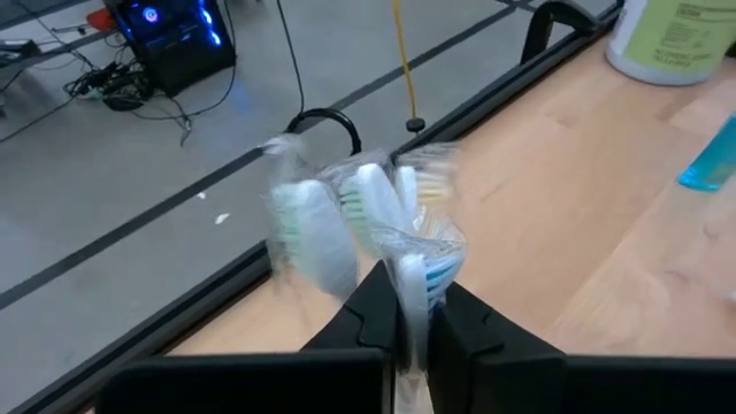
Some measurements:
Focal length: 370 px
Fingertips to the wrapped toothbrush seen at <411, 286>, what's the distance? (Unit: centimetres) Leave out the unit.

3.3

